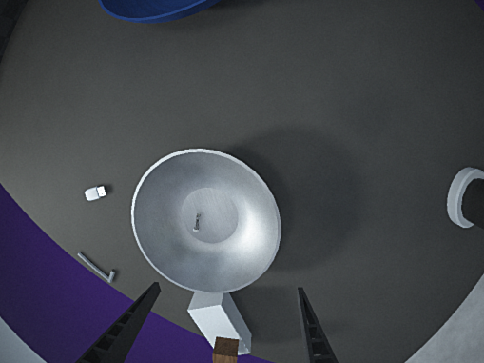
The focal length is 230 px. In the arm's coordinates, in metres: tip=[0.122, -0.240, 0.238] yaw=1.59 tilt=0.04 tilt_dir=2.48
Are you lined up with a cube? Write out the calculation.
Cube: pixel (225, 352)
Spot straight below the gripper: (245, 203)
Offset right in the picture ~ -0.032 m
Offset up in the picture ~ -0.177 m
Picture right, in the arm's axes = (cos(yaw), sin(yaw)) = (cos(1.59), sin(1.59)) = (-0.019, 1.000)
Picture up, in the arm's axes = (-sin(yaw), cos(yaw)) = (-1.000, -0.019)
Move = offset right * picture right + offset up * picture up = -0.032 * (-0.019, 1.000) + (-0.177) * (-1.000, -0.019) = (0.178, -0.029) m
New position = tip + move = (0.122, -0.240) + (0.178, -0.029) = (0.300, -0.269) m
Distance to move = sqrt(0.178**2 + (-0.029)**2) = 0.180 m
Lined up (within 0.02 m)? 0.180 >= 0.02, so no
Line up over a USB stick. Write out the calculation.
USB stick: pixel (95, 192)
Spot straight below the gripper: (245, 203)
Offset right in the picture ~ -0.200 m
Offset up in the picture ~ 0.018 m
Picture right, in the arm's axes = (cos(yaw), sin(yaw)) = (cos(1.59), sin(1.59)) = (-0.019, 1.000)
Picture up, in the arm's axes = (-sin(yaw), cos(yaw)) = (-1.000, -0.019)
Move = offset right * picture right + offset up * picture up = -0.200 * (-0.019, 1.000) + 0.018 * (-1.000, -0.019) = (-0.014, -0.200) m
New position = tip + move = (0.122, -0.240) + (-0.014, -0.200) = (0.108, -0.440) m
Distance to move = sqrt((-0.014)**2 + (-0.200)**2) = 0.200 m
Lined up before moving (within 0.02 m)? 0.200 >= 0.02, so no
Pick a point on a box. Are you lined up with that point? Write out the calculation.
Box: pixel (220, 319)
Spot straight below the gripper: (245, 203)
Offset right in the picture ~ -0.038 m
Offset up in the picture ~ -0.140 m
Picture right, in the arm's axes = (cos(yaw), sin(yaw)) = (cos(1.59), sin(1.59)) = (-0.019, 1.000)
Picture up, in the arm's axes = (-sin(yaw), cos(yaw)) = (-1.000, -0.019)
Move = offset right * picture right + offset up * picture up = -0.038 * (-0.019, 1.000) + (-0.140) * (-1.000, -0.019) = (0.141, -0.035) m
New position = tip + move = (0.122, -0.240) + (0.141, -0.035) = (0.263, -0.275) m
Distance to move = sqrt(0.141**2 + (-0.035)**2) = 0.145 m
Lined up (within 0.02 m)? 0.145 >= 0.02, so no
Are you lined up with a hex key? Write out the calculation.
Hex key: pixel (97, 269)
Spot straight below the gripper: (245, 203)
Offset right in the picture ~ -0.241 m
Offset up in the picture ~ -0.103 m
Picture right, in the arm's axes = (cos(yaw), sin(yaw)) = (cos(1.59), sin(1.59)) = (-0.019, 1.000)
Picture up, in the arm's axes = (-sin(yaw), cos(yaw)) = (-1.000, -0.019)
Move = offset right * picture right + offset up * picture up = -0.241 * (-0.019, 1.000) + (-0.103) * (-1.000, -0.019) = (0.108, -0.239) m
New position = tip + move = (0.122, -0.240) + (0.108, -0.239) = (0.230, -0.479) m
Distance to move = sqrt(0.108**2 + (-0.239)**2) = 0.262 m
Lined up (within 0.02 m)? 0.262 >= 0.02, so no
